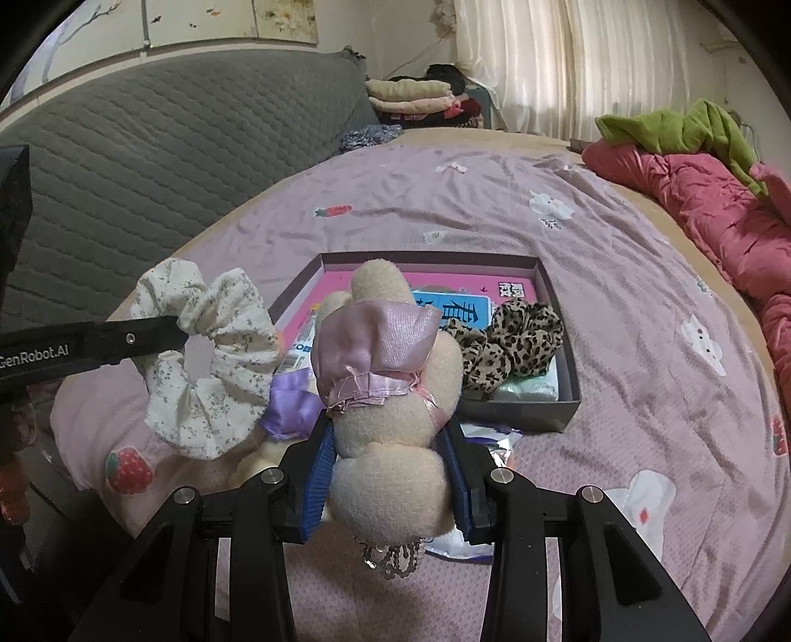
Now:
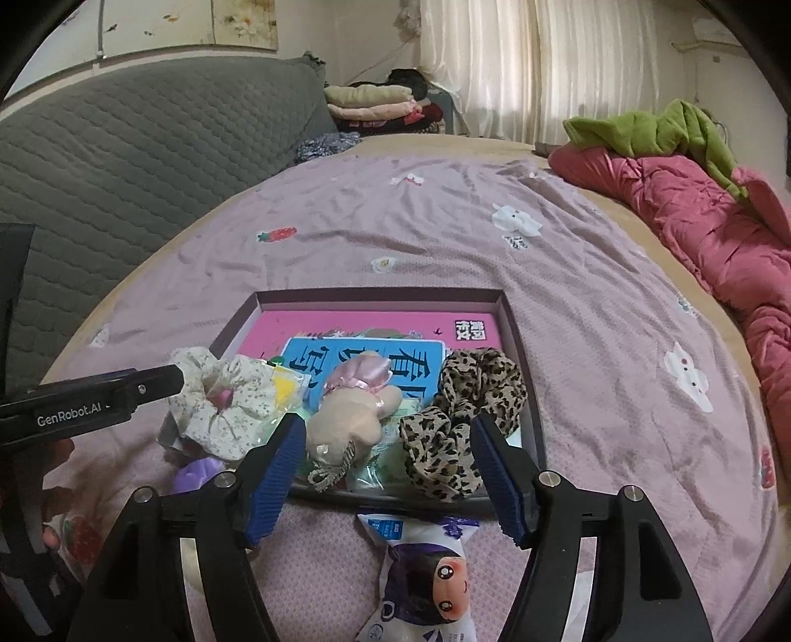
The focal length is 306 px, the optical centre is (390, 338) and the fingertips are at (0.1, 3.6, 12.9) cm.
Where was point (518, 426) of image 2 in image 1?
[554, 359]
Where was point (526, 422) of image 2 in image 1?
[560, 358]
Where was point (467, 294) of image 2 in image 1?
[508, 260]
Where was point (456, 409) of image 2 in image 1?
[504, 339]
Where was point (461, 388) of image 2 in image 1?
[507, 326]
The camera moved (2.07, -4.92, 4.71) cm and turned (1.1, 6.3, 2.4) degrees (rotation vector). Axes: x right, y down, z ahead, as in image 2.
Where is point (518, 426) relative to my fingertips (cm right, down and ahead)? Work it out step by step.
Match in image 1: (554, 359)
Lens distortion: too large to triangulate
Depth by eye ≈ 18.9 cm
Right of the camera ≈ 8.7 cm
Down from the camera ≈ 6.0 cm
Offset = (right, down, depth) - fingertips = (8.7, 6.0, 18.9) - (0.1, 3.6, 12.9) = (8.6, 2.4, 6.0) cm
Between the fingers? no
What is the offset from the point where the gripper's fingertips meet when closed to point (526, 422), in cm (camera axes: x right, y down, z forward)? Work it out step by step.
Match in image 1: (560, 358)
Lens distortion: too large to triangulate
Depth by eye ≈ 20.1 cm
Right of the camera ≈ 9.9 cm
Down from the camera ≈ 6.1 cm
Offset = (right, down, depth) - fingertips = (9.9, 6.1, 20.1) - (0.1, 3.6, 12.9) = (9.8, 2.5, 7.2) cm
Between the fingers? no
